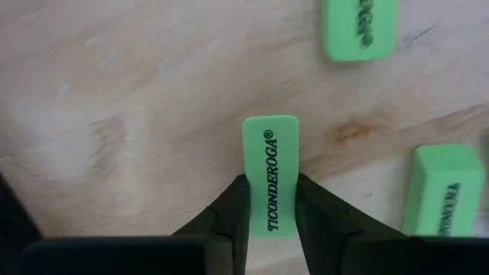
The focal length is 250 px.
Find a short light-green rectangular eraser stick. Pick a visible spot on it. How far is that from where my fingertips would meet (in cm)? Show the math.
Where the fingertips would meet: pixel (269, 184), depth ~ 11.0 cm
Short light-green rectangular eraser stick: pixel (359, 20), depth ~ 8.5 cm
Forward = object depth - fingertip depth = 8.5 - 11.0 = -2.5 cm
Right of the fingertips ~ 2.9 cm
Down from the fingertips ~ -6.1 cm
Straight-line distance = sqrt(forward**2 + right**2 + down**2) = sqrt((-2.5)**2 + 2.9**2 + (-6.1)**2) = 7.2 cm
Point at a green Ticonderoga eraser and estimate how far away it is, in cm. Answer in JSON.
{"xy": [270, 132], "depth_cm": 9.3}
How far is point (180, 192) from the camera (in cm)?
11.7
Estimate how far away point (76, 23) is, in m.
0.094
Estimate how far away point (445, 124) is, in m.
0.107
